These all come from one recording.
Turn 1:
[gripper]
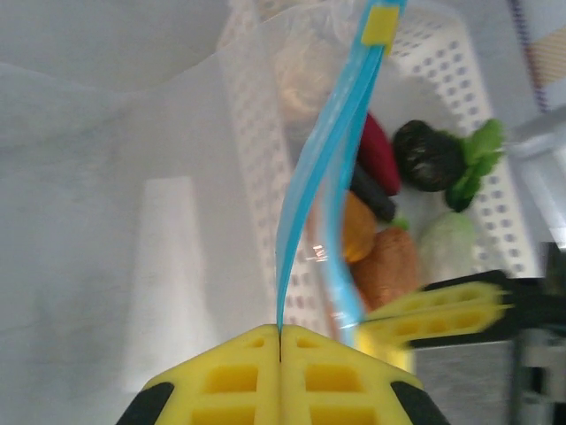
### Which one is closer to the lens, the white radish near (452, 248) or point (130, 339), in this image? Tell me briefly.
Point (130, 339) is nearer the lens.

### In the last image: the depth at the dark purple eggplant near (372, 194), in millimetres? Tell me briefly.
Roughly 311 mm.

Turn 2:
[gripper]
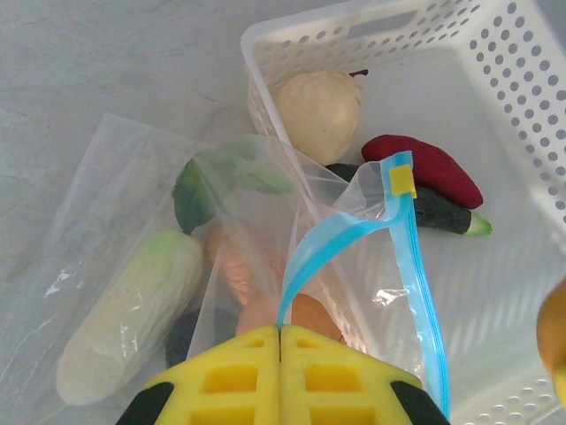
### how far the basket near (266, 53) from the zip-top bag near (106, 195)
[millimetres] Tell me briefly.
Around 167 mm, point to point.

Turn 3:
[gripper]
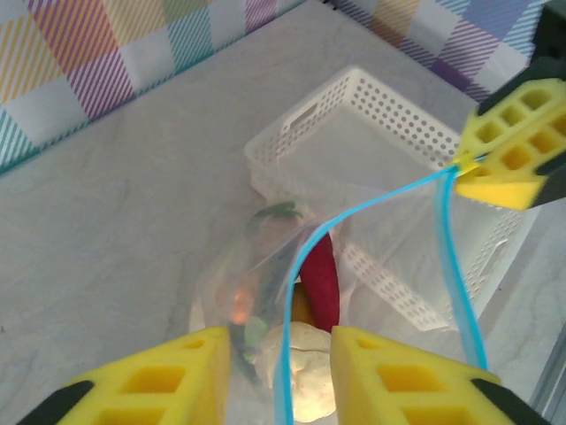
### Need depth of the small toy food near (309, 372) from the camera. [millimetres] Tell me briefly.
Close to 265 mm.

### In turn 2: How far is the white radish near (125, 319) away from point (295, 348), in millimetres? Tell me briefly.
Around 194 mm, point to point.

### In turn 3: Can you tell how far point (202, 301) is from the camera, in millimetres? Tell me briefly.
It's about 434 mm away.

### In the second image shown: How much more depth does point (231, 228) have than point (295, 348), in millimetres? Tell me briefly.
I'd say 161 mm.

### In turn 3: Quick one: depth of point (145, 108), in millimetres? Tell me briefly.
Close to 565 mm.

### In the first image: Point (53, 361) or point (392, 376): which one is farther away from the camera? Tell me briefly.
Point (53, 361).

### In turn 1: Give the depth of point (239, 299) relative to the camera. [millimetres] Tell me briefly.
It's 265 mm away.

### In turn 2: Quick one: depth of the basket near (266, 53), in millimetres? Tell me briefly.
It's roughly 255 mm from the lens.

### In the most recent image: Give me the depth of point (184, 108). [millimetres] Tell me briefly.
Estimated at 574 mm.

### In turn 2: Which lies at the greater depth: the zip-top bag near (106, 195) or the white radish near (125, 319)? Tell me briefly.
My answer is the zip-top bag.

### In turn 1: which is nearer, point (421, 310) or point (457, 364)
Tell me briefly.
Looks like point (457, 364).

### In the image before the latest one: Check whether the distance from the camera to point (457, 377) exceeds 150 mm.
yes

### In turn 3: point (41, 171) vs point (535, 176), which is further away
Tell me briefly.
Point (41, 171), it's more distant.

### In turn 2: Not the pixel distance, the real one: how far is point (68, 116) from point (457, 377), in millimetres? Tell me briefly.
393 mm

